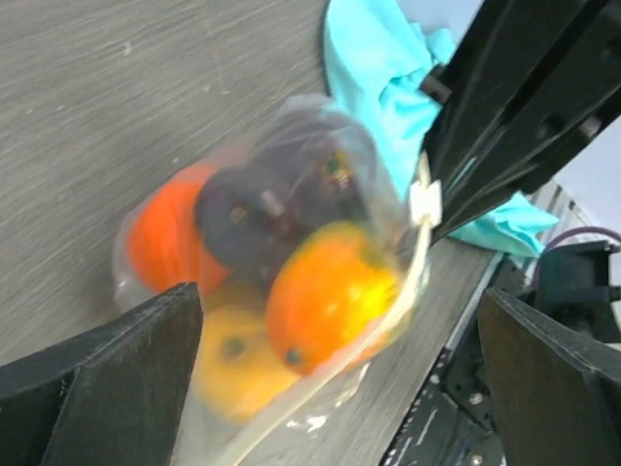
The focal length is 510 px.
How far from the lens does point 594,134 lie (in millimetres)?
204

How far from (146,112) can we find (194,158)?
5.3 centimetres

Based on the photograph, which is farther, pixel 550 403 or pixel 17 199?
pixel 17 199

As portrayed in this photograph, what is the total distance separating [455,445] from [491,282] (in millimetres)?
191

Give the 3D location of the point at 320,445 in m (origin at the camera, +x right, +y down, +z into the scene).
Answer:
(0.008, 0.162, 0.384)

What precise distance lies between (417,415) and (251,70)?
0.363 metres

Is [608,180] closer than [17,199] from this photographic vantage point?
No

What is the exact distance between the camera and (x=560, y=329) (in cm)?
10.3

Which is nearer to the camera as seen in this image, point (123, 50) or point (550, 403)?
point (550, 403)

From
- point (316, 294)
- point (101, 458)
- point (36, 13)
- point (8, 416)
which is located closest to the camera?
point (8, 416)

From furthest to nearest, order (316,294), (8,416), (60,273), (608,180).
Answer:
(608,180) > (60,273) > (316,294) > (8,416)

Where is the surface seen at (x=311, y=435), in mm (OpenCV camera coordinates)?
(1, 154, 384)

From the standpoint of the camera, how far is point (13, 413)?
6.8 centimetres

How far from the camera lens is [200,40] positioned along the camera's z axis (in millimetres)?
493

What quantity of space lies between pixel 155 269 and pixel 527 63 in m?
0.204

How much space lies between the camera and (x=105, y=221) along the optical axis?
0.376 meters

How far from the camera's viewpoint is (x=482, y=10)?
7.76 inches

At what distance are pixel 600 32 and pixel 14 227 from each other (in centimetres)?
35.0

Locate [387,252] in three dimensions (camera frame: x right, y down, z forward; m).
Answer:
(0.033, 0.008, 0.211)

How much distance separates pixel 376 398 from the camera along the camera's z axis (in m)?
0.425

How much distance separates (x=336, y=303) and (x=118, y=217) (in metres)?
0.232

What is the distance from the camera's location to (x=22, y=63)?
0.396 metres

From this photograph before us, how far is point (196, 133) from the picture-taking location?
0.448 m
